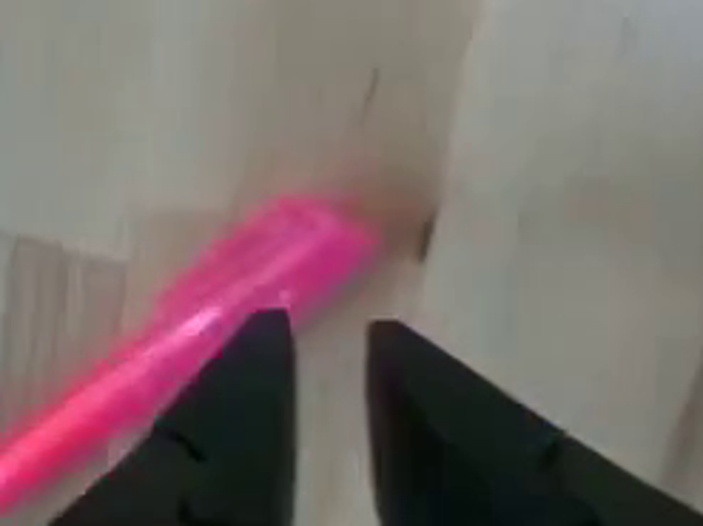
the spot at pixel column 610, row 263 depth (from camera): 129 mm
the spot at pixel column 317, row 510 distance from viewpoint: 146 mm
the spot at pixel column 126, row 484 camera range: 66 mm
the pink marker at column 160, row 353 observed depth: 131 mm
